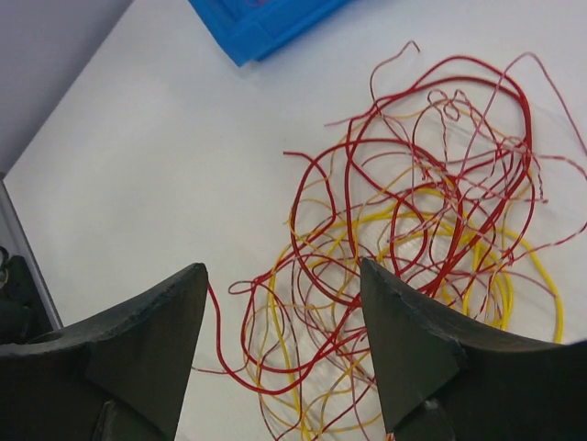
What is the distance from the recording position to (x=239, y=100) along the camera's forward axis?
15.07 inches

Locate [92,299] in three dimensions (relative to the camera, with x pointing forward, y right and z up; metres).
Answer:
(0.404, -0.228, -0.085)

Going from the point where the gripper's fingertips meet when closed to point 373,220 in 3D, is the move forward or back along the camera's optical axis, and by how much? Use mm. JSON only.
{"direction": "forward", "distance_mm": 127}

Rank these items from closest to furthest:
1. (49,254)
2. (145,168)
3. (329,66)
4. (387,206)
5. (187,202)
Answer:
(387,206), (329,66), (187,202), (145,168), (49,254)

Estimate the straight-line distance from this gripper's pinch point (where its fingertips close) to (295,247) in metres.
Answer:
0.148

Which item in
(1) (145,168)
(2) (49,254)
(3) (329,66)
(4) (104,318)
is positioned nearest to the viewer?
(4) (104,318)

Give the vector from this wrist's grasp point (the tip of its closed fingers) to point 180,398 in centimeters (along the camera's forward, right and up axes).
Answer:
(-3.6, -3.1, -3.6)

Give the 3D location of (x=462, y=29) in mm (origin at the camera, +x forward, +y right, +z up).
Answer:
(290, 135, 156)

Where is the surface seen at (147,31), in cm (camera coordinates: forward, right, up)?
(50.9, -21.0, 27.1)

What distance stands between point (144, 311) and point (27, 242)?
20.73 inches

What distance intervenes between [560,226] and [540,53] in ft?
0.421

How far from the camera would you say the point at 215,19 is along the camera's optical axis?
12.70 inches

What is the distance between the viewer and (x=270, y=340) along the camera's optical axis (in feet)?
0.950

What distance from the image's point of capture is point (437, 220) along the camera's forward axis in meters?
0.254

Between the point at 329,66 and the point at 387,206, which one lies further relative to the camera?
the point at 329,66

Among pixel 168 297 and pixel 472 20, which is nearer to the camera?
pixel 168 297

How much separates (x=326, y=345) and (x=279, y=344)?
0.041 metres

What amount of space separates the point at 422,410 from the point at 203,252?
294 mm

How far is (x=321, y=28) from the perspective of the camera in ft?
1.179

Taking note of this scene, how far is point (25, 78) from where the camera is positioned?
1.733 feet

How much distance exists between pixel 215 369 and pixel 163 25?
1.484ft

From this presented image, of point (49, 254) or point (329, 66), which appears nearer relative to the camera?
point (329, 66)

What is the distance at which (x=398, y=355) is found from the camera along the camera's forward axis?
0.309ft

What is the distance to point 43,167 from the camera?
1.757ft

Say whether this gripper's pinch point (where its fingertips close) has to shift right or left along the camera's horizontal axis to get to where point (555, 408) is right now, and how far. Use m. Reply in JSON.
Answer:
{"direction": "right", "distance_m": 0.036}

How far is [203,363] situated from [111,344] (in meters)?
0.262

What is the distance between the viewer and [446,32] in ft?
0.969
